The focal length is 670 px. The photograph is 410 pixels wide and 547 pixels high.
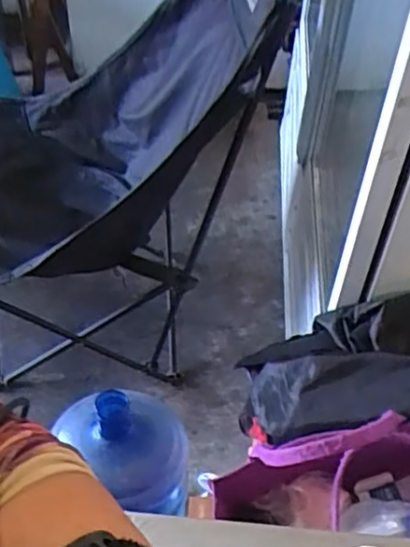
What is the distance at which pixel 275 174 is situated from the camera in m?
2.21

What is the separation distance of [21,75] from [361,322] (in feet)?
5.69

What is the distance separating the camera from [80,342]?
1501 mm

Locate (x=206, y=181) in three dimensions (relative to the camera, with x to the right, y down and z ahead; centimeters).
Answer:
(0.3, -26.1, 205.4)

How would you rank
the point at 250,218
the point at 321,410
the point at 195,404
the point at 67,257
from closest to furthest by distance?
the point at 321,410
the point at 67,257
the point at 195,404
the point at 250,218

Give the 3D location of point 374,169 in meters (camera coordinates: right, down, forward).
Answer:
(0.220, -0.131, 0.924)

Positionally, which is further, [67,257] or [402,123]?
[67,257]

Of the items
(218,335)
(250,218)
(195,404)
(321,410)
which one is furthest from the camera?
(250,218)

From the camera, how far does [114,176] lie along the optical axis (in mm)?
1592

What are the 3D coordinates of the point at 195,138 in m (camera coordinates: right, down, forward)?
(-0.017, -0.209, 1.120)

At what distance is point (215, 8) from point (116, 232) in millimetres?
455

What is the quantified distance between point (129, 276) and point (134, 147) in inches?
13.65

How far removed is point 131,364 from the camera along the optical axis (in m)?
1.53

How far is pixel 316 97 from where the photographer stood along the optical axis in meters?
1.73

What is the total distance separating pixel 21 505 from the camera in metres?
0.28

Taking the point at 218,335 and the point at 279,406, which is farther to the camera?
the point at 218,335

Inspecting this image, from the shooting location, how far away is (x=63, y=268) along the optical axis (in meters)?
1.29

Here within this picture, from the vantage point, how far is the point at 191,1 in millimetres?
1423

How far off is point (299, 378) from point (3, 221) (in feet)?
3.03

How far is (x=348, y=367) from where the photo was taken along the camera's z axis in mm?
890

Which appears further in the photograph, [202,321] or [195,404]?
[202,321]

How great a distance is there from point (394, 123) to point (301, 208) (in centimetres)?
80.0

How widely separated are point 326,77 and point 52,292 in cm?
85.5
